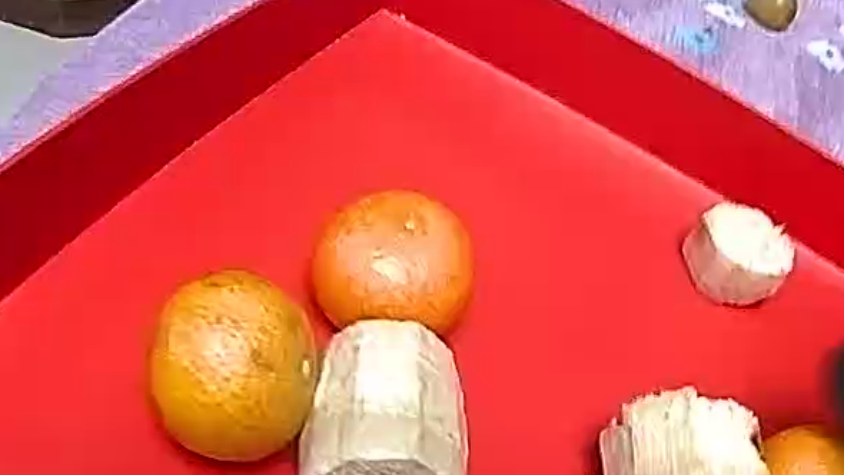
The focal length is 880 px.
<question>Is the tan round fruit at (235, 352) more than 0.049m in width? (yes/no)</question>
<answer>No</answer>
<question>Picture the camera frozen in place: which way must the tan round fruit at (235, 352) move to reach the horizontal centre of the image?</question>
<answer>Right</answer>
